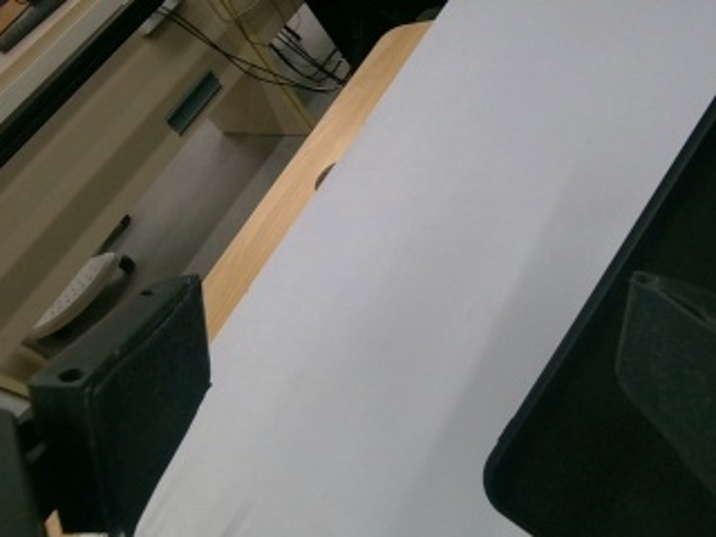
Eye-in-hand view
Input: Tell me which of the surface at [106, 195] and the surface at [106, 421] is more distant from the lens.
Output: the surface at [106, 195]
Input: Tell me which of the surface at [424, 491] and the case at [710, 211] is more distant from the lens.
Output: the surface at [424, 491]
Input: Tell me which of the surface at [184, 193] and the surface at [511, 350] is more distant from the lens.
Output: the surface at [184, 193]
